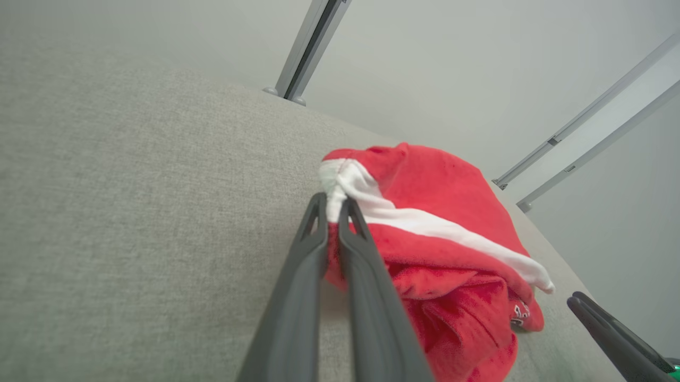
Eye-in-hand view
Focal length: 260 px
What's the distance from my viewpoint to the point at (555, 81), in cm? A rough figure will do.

The depth is 85 centimeters.

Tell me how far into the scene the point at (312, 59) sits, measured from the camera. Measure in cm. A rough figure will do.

I'd say 59 centimeters.

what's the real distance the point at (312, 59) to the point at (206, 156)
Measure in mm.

Roughly 486 millimeters in a straight line.

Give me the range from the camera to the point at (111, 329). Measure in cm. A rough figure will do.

The point at (111, 329) sits about 10 centimeters away.

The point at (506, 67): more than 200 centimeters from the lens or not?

No

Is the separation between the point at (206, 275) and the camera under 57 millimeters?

No

